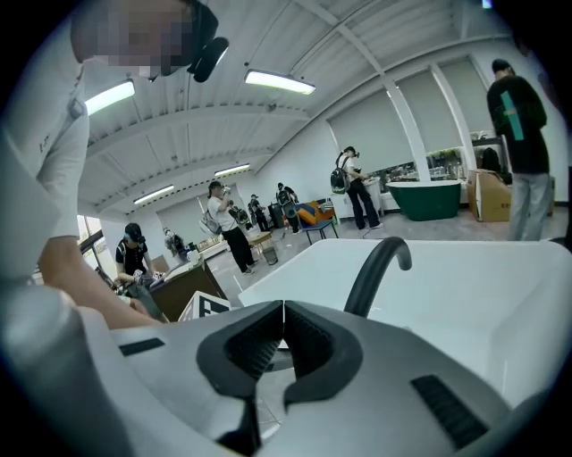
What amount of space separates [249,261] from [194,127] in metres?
2.55

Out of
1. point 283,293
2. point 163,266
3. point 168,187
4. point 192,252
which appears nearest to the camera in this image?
point 283,293

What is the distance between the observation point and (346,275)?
0.80 m

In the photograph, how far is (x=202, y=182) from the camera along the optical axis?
3.87m

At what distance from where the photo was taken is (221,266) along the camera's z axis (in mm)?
3105

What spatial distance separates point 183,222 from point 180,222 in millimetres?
118

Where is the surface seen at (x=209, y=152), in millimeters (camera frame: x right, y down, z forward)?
(-1788, -1900, 2641)

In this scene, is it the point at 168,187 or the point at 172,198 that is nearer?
the point at 168,187

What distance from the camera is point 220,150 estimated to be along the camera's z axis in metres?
2.79

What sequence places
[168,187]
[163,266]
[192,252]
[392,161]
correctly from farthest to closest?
[163,266] > [168,187] > [392,161] > [192,252]

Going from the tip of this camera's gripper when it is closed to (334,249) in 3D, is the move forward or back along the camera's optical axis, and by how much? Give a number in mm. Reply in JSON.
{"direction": "forward", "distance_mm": 770}

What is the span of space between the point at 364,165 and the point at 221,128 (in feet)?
9.79

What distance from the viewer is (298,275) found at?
0.79 metres

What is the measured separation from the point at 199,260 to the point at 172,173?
9.619ft

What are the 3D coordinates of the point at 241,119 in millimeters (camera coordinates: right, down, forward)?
(-831, -2145, 2028)

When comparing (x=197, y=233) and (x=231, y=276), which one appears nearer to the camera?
(x=231, y=276)

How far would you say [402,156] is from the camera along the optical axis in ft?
6.06

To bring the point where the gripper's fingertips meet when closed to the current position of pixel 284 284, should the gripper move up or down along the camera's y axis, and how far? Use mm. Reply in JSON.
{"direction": "down", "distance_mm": 239}

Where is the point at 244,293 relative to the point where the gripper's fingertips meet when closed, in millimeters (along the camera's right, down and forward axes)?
(-215, 267, 565)

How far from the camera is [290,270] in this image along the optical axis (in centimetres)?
79.1

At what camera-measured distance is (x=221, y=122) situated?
6.210ft

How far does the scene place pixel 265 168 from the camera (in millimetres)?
4547

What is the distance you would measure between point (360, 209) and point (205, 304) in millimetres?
2466

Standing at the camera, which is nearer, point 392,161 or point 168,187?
point 392,161

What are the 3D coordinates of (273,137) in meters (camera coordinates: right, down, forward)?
(-0.349, -2.575, 3.159)

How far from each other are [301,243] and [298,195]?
1982 millimetres

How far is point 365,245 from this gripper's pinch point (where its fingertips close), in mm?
784
